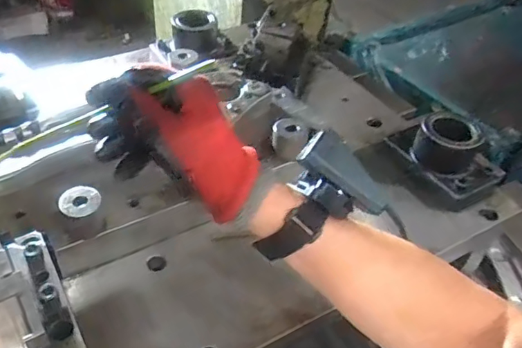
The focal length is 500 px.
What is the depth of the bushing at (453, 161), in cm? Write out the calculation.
Edges: (422, 117), (477, 201)
Physical span ≈ 12.4 cm
Span in the image = sqrt((477 - 422)^2 + (201 - 117)^2) = 100 px
Distance from the camera = focal length * physical span / span in the image = 500 * 12.4 / 100 = 62.0 cm
